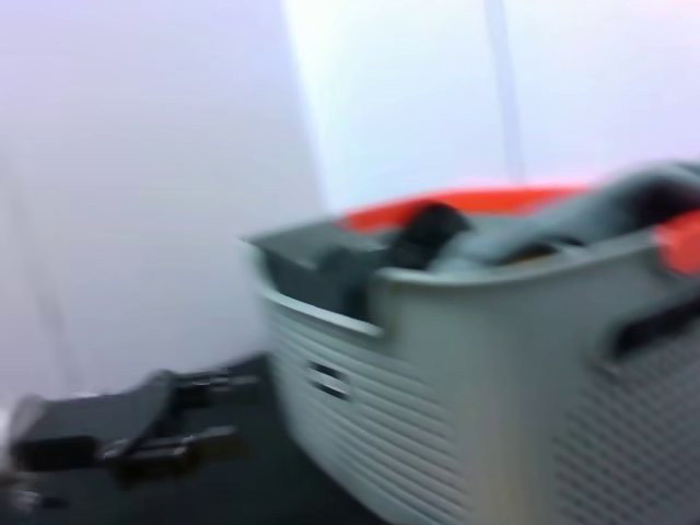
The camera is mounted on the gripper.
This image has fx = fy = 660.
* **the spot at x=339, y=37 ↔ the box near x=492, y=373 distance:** 632 millimetres
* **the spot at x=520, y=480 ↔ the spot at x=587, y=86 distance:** 436 millimetres
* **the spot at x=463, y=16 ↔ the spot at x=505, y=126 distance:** 125 millimetres
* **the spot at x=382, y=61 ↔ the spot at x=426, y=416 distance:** 559 millimetres
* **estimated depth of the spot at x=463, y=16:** 714 millimetres
